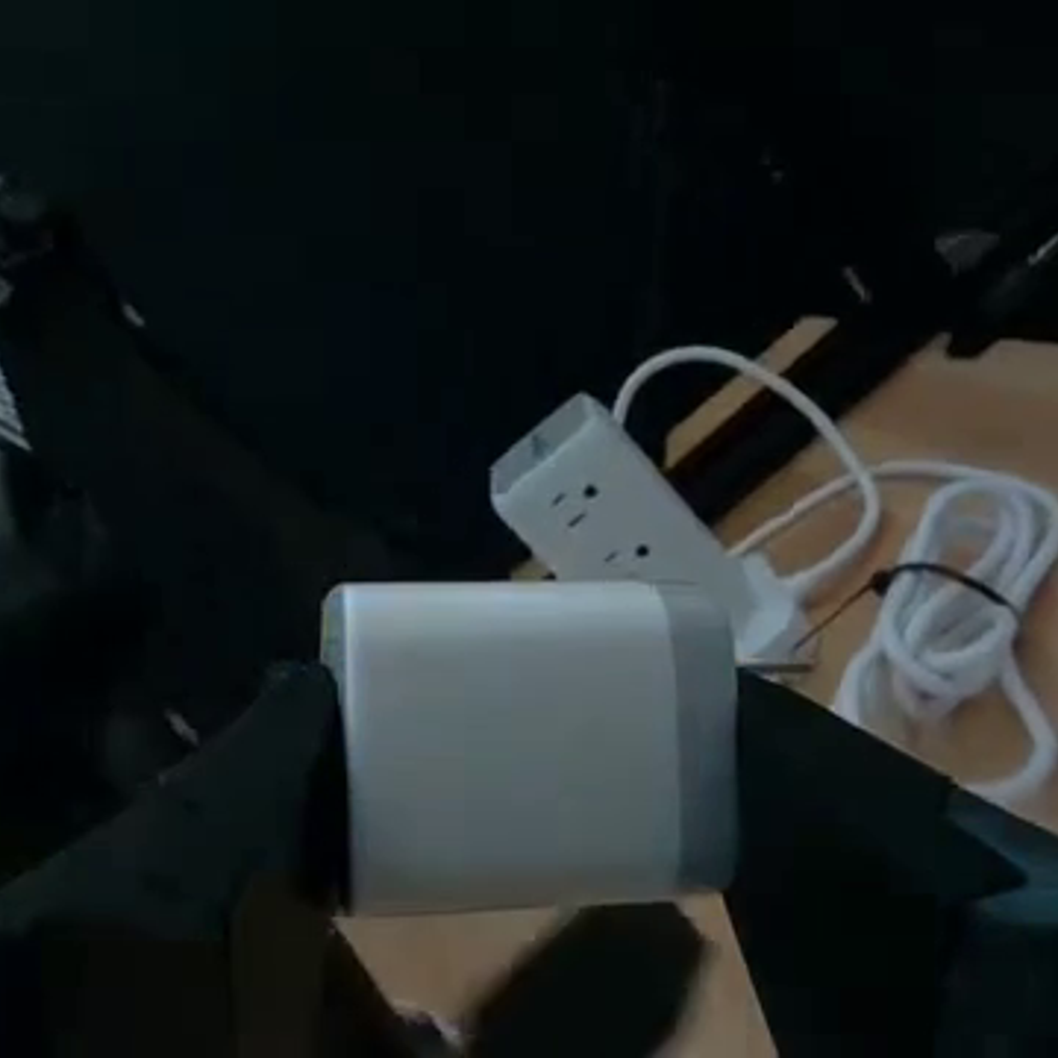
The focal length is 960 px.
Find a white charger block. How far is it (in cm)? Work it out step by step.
Pixel: (539, 695)
Edges: (347, 750), (732, 742)
Span in pixels = √((732 − 347)² + (750 − 742)²) = 385 px
Real span ≈ 3.6 cm
Depth = focal length × real span / span in pixels = 960 × 3.6 / 385 = 9.0 cm
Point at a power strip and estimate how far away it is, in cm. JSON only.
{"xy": [583, 498], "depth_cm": 40.8}
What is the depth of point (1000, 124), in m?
0.54
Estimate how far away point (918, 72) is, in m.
0.53
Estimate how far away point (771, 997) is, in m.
0.08
